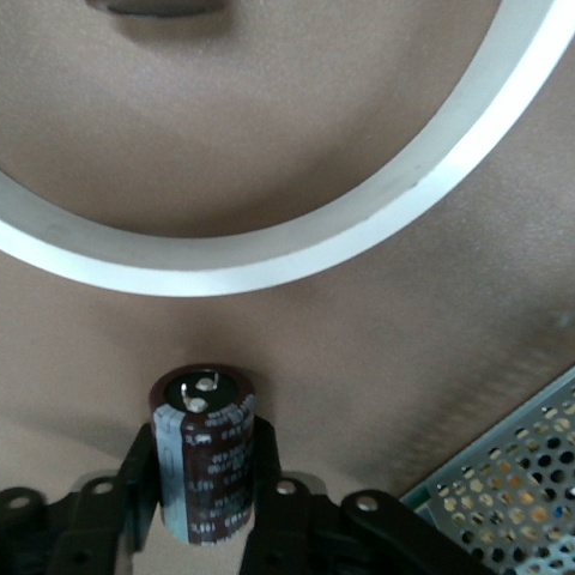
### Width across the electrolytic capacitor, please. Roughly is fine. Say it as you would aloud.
one inch

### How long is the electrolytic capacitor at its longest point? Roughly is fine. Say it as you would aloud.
two inches

